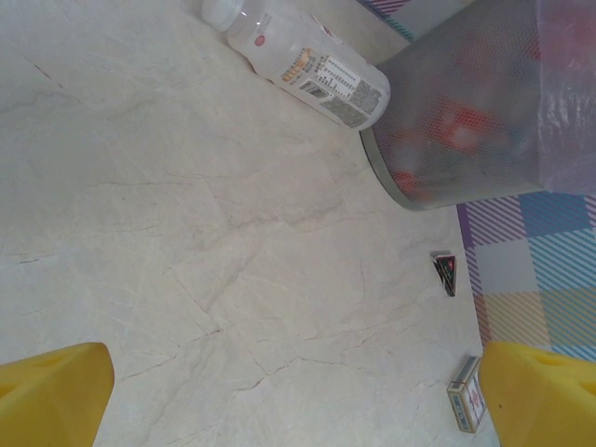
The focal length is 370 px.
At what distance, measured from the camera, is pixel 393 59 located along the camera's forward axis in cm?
44.6

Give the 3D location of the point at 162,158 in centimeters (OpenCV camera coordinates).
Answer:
(-9.4, -4.7, 26.2)

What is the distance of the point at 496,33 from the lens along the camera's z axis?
0.331 meters

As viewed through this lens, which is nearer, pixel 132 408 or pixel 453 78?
pixel 132 408

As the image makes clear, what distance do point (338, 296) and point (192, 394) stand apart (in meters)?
0.170

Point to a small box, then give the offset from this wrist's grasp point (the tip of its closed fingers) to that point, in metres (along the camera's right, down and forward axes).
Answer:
(467, 407), offset (0.223, 0.198, 0.369)

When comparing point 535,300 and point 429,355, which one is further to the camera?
point 535,300

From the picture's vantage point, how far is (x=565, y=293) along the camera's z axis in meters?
0.571

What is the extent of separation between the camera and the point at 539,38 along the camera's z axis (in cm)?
29.2

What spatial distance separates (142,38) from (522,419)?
0.310 m

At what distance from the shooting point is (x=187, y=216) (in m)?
0.267

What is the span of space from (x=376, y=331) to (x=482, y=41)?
307 millimetres

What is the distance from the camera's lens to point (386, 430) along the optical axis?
371mm

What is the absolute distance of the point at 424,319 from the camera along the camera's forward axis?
0.467 meters

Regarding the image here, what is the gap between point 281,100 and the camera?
0.364m

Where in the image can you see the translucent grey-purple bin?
[484, 112]

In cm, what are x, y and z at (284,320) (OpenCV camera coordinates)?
(-0.7, 8.1, 30.9)

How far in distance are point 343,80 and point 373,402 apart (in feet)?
1.037

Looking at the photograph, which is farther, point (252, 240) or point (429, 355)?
point (429, 355)
